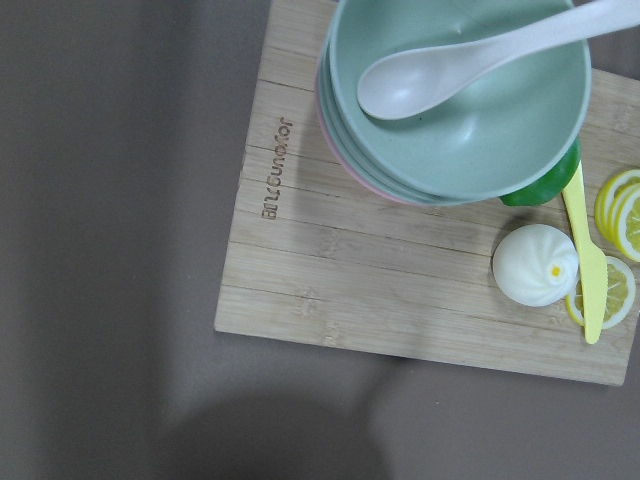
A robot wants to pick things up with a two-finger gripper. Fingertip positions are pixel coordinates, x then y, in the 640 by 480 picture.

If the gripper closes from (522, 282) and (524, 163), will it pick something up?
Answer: No

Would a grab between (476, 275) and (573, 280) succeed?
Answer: Yes

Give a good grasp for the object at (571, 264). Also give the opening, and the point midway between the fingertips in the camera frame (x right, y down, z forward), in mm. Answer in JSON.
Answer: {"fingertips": [[512, 315], [542, 209]], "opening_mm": 81, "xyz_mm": [152, 18, 340]}

